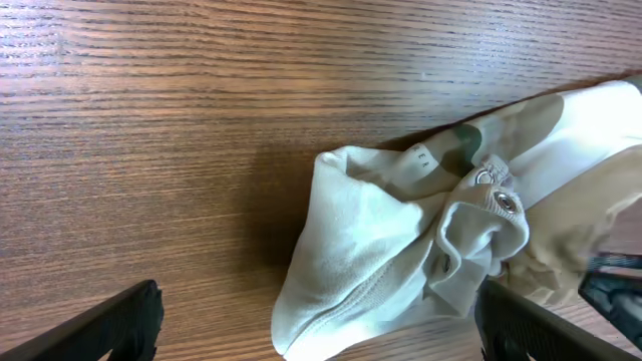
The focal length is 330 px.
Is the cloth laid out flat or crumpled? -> The cloth is crumpled.
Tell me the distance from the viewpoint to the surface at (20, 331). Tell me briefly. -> 0.142 metres or so.
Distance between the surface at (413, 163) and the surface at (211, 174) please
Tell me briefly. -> Close to 0.094 metres.
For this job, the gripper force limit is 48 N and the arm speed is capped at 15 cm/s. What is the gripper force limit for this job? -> The gripper force limit is 48 N.
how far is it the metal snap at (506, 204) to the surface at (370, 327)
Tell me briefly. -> Best guess: 0.087 metres.
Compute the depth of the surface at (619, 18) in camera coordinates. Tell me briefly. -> Close to 0.172 metres.
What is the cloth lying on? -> A brown wood-grain surface.
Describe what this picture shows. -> A rumpled piece of pale, patterned fabric lies on a brown wood-grain surface, with dark gripper fingers at the bottom edge of the view.
